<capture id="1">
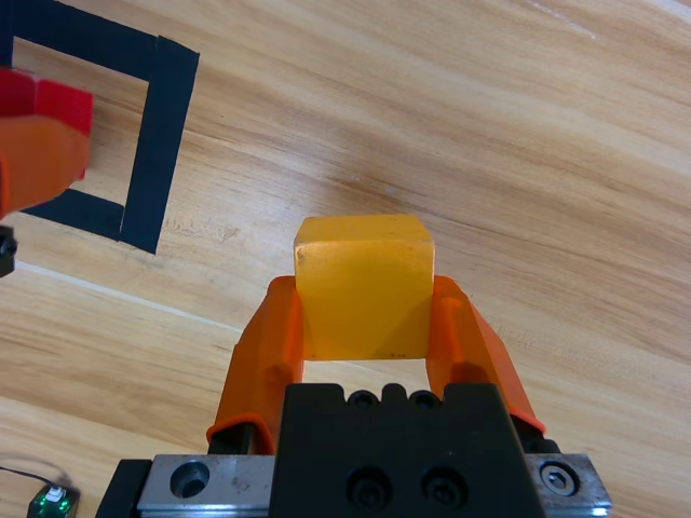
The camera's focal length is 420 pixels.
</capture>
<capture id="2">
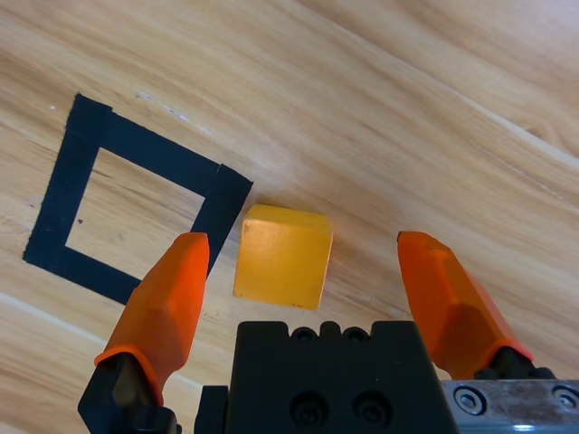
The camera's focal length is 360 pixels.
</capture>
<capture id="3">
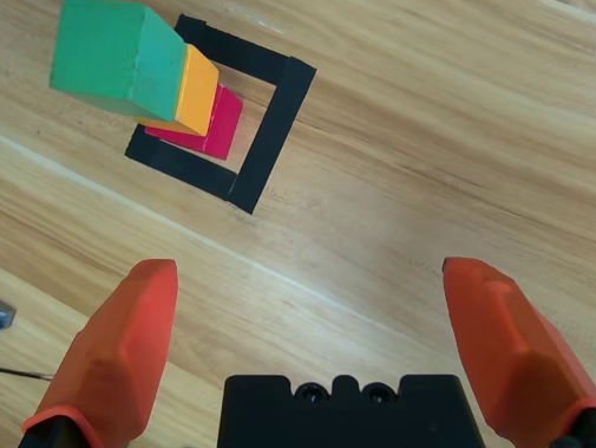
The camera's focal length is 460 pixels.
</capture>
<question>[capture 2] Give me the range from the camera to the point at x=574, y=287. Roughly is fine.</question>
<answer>roughly 20 cm</answer>
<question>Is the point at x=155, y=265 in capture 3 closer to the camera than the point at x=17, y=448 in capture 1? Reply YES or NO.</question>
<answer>YES</answer>
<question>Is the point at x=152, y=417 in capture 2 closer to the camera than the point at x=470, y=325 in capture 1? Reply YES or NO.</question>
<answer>YES</answer>
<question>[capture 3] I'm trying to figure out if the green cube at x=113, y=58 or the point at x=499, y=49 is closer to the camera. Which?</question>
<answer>the green cube at x=113, y=58</answer>
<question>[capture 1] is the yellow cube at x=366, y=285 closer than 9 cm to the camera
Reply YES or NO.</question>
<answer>NO</answer>
